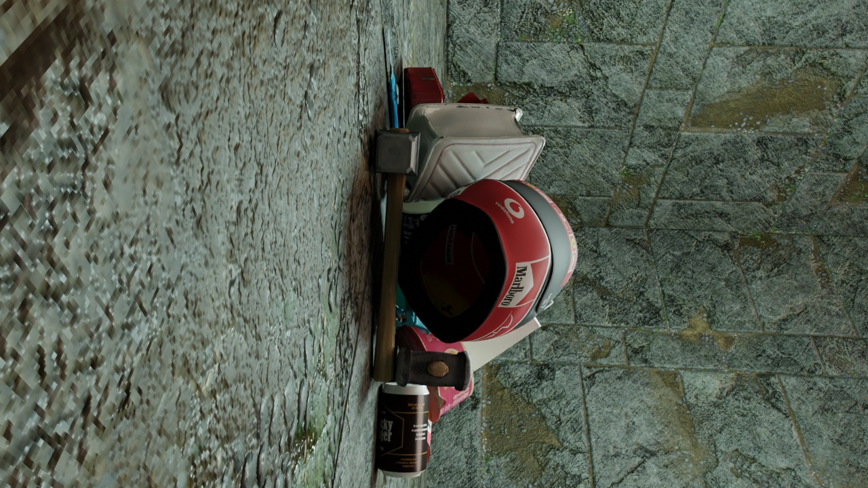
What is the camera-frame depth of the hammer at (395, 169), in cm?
79.0
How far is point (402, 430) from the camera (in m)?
0.88
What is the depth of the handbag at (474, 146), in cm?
90.5
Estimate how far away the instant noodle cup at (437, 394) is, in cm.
108.7
